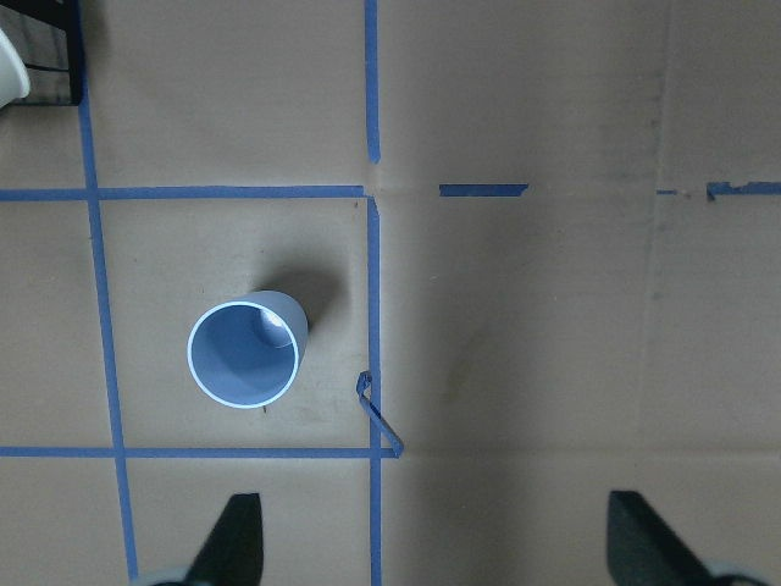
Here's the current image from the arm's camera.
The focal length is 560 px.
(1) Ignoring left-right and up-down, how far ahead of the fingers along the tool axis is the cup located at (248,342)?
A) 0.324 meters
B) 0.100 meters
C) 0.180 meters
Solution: A)
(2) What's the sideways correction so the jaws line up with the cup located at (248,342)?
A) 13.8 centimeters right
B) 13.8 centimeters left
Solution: B)
